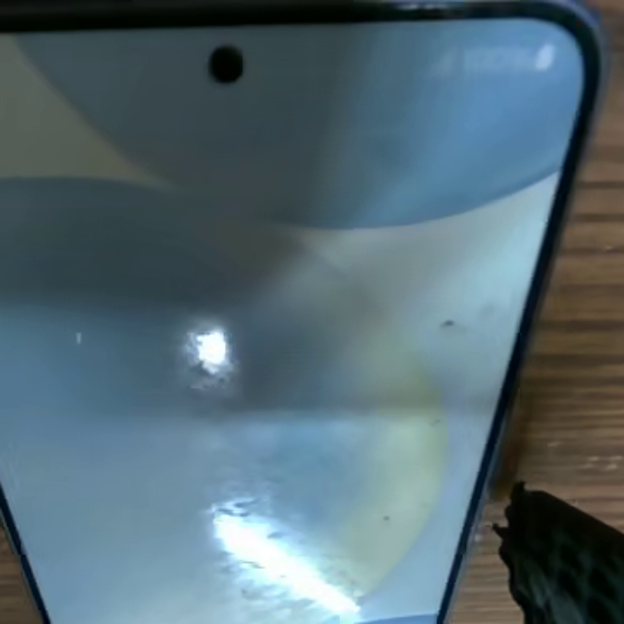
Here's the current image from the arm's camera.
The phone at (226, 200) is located 2.2 inches from the end effector's fingertips.
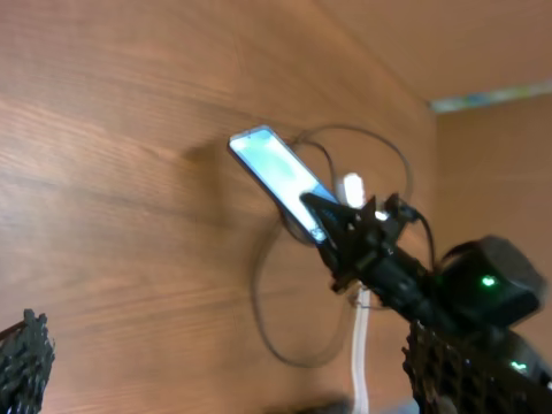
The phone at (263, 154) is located 14.2 inches from the end effector's fingertips.
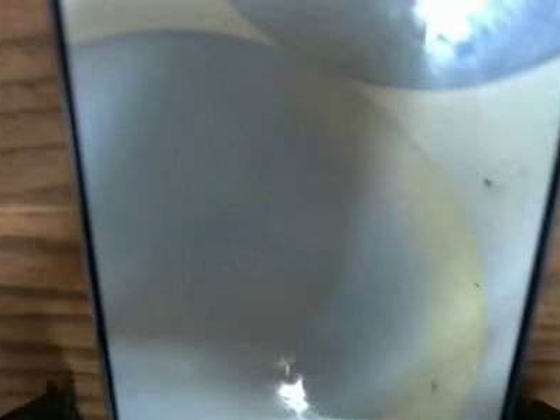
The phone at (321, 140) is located 2.3 inches from the end effector's fingertips.
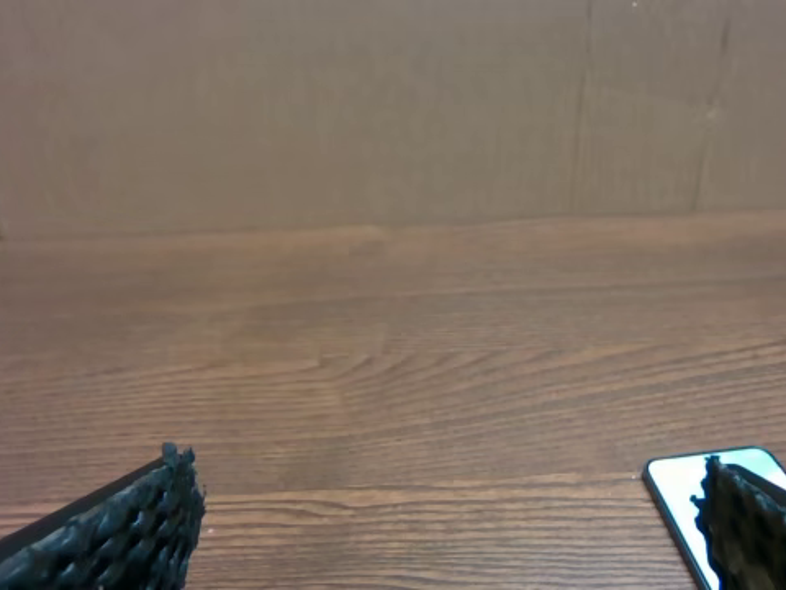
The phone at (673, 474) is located 9.5 inches from the end effector's fingertips.
